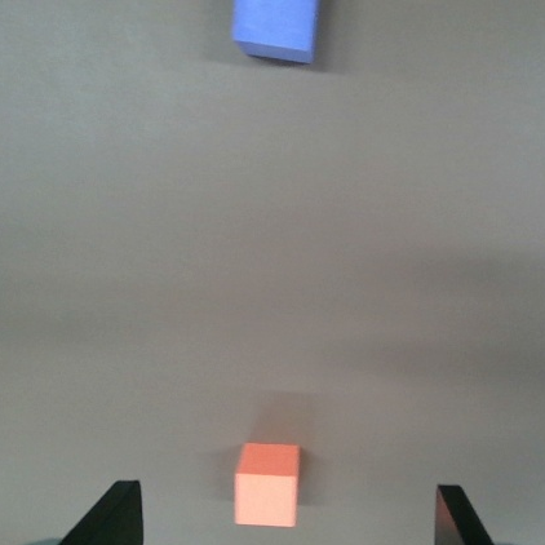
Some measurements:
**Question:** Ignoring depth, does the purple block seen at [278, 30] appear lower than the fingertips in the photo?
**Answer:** No.

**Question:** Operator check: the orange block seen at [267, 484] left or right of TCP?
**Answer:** For alignment with the orange block seen at [267, 484], the direction of travel is left.

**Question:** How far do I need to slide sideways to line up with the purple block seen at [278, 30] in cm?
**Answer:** The left/right displacement of the purple block seen at [278, 30] relative to the tool tip is 2.3 cm left.

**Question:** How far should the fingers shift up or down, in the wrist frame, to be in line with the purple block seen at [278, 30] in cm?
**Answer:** In the end effector frame, the vertical misalignment between the approach axis and the purple block seen at [278, 30] is 24.8 cm up.

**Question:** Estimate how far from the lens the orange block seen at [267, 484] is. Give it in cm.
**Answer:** The distance between the lens and the orange block seen at [267, 484] is 51.0 cm.

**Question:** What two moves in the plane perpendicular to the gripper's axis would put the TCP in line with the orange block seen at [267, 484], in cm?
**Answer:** The alignment correction needed for the orange block seen at [267, 484] in the gripper's frame is 4.6 cm left and 15.6 cm down.

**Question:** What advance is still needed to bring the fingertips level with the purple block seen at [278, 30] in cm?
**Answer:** To be level with the purple block seen at [278, 30], the gripper must still advance 24.6 cm.

